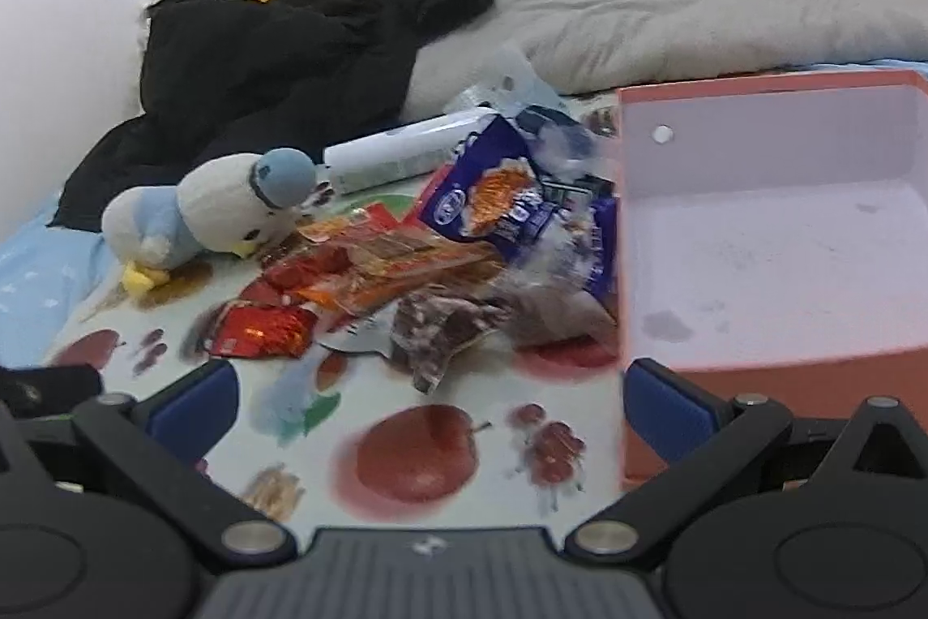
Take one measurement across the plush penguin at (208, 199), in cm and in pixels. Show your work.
Actual size ≈ 9.6 cm
Opposite edges: (197, 168), (227, 252)
Size in the image = √((227 - 197)² + (252 - 168)²) = 89 px
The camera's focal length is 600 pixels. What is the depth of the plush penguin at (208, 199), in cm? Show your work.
Depth = focal length × actual size / size in the image = 600 × 9.6 / 89 = 64.7 cm
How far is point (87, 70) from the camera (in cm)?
162.0
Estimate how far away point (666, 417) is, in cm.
10.5
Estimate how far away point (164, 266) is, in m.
0.62
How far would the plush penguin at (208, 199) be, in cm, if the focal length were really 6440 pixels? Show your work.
Depth = focal length × actual size / size in the image = 6440 × 9.6 / 89 = 694.7 cm
